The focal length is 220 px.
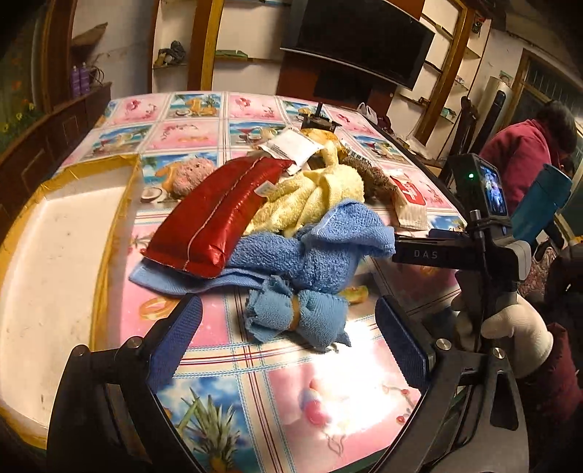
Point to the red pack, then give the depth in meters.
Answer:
[219,215], 0.173 meters

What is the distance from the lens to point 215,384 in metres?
0.121

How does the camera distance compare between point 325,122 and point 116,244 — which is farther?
point 325,122

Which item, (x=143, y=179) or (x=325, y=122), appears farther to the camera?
(x=325, y=122)

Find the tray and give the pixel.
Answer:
(55, 255)

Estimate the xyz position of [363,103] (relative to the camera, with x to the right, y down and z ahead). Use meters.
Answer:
(0.615, -1.121, 1.549)

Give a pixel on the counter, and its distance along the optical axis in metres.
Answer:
(255, 382), 0.129 metres

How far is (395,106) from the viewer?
1.689m

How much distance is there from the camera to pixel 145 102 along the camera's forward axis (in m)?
0.392

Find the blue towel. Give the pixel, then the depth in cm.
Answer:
[313,251], 15.9 cm

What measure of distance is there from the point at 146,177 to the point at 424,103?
2.479 m

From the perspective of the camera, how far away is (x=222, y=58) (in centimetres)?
108.7

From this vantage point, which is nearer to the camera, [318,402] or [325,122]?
[318,402]

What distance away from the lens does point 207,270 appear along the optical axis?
0.489ft

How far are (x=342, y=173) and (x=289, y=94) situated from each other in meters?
1.589

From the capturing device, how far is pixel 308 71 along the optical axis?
51.84 inches

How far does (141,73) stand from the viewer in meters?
0.963

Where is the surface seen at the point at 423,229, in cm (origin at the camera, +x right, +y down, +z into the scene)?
(19.7, -1.2, 28.6)

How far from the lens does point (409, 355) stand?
71 millimetres

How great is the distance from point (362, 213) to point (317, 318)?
0.086 m

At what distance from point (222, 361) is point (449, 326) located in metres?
0.224
